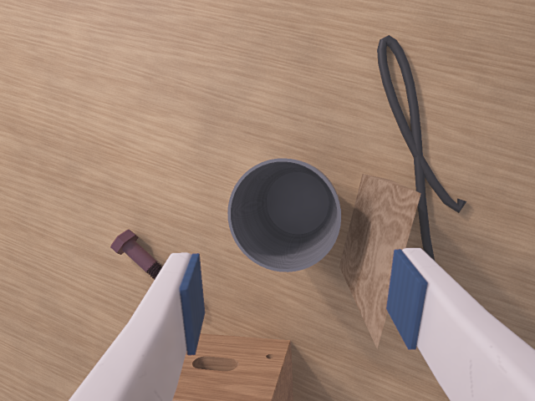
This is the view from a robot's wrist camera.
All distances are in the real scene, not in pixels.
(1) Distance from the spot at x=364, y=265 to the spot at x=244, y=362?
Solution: approx. 4 inches
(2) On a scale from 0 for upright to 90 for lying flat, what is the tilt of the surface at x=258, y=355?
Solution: approx. 0°
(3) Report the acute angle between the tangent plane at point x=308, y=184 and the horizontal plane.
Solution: approx. 0°
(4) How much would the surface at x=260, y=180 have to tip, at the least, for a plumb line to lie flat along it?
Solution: approx. 9°
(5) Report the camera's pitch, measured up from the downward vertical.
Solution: approx. 15°
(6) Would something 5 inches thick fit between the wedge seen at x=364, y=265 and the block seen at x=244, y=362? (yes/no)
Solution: no
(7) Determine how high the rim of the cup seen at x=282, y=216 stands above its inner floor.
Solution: approx. 2 inches
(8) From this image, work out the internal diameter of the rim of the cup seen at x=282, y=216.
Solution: approx. 2 inches
